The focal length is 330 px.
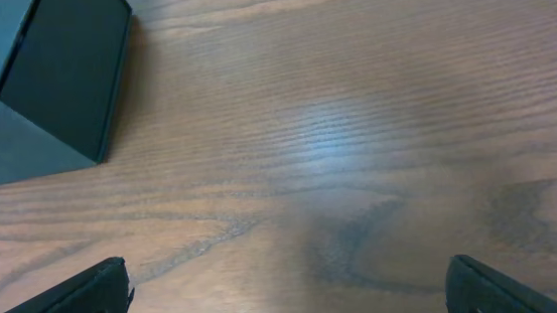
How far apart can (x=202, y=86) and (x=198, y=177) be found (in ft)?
0.264

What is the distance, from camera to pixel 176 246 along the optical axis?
199mm

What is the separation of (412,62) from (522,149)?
8.8 centimetres

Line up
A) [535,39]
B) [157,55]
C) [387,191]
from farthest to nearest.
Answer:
[157,55], [535,39], [387,191]

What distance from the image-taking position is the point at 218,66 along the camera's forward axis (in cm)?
26.5

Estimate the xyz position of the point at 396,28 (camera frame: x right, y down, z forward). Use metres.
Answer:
(0.088, -0.096, 0.244)

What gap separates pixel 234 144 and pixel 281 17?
125 millimetres

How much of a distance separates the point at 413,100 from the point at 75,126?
0.227m

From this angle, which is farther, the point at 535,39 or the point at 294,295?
the point at 535,39

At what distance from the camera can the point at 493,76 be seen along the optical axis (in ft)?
0.677

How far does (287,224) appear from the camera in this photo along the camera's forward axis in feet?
0.622

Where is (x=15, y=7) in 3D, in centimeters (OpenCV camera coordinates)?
(-16.3, -9.2, 20.4)

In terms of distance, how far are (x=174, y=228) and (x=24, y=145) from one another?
111 millimetres

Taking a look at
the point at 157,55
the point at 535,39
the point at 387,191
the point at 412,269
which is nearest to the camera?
the point at 412,269

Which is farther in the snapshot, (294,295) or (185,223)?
(185,223)

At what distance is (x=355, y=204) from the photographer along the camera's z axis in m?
0.187

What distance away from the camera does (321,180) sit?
0.651ft

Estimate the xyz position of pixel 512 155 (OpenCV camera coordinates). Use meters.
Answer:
(0.131, -0.001, 0.180)

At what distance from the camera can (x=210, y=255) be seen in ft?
0.627

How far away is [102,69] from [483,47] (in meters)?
0.284

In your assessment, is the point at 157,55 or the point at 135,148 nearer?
the point at 135,148

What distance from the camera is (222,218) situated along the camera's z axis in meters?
0.201

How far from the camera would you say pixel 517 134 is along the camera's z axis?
18.5 centimetres
